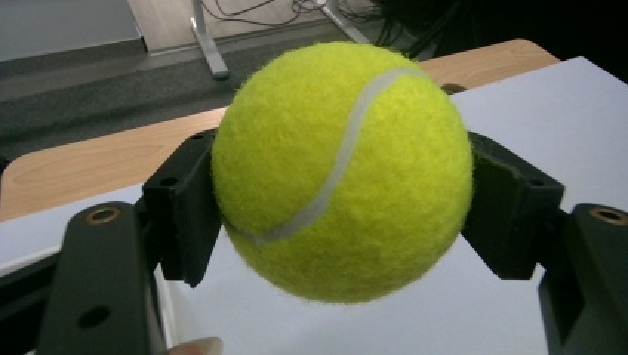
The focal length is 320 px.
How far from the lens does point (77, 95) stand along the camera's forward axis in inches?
53.10

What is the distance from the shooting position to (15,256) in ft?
0.829

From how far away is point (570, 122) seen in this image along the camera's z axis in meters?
0.423

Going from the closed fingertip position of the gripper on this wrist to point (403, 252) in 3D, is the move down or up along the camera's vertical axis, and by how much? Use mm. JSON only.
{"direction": "down", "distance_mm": 18}

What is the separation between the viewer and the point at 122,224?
6.6cm

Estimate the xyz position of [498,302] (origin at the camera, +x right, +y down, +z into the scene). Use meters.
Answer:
(0.152, 0.103, 0.263)

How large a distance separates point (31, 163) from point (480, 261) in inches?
17.91

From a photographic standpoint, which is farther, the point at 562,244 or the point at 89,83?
the point at 89,83

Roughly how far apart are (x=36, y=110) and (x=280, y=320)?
5.090 ft

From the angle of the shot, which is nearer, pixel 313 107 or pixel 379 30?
pixel 313 107

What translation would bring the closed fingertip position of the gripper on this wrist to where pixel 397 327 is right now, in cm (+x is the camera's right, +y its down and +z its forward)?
(5.9, 11.9, 13.6)

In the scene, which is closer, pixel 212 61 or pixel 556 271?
pixel 556 271

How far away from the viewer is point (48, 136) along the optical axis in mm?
1202

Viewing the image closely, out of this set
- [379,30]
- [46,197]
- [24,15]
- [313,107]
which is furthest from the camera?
[379,30]

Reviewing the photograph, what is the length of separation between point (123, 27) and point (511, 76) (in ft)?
5.301

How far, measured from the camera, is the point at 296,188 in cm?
5.7

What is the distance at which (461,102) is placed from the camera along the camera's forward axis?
42.5cm

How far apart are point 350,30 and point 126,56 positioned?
1.183m

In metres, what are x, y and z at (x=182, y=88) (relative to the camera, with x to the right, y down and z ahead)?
(-0.588, -0.404, 1.440)

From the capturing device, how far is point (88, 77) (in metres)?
1.422

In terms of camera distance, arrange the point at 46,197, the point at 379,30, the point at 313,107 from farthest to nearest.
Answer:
the point at 379,30 > the point at 46,197 > the point at 313,107

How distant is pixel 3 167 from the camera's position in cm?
103.0

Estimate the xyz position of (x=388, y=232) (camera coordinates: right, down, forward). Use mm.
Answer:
(13, 10, 57)

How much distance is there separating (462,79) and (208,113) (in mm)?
385

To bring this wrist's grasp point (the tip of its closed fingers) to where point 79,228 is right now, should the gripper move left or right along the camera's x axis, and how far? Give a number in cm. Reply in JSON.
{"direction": "left", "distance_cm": 5.2}

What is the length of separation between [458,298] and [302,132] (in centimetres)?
26.1

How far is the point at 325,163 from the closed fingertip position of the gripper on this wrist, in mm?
53
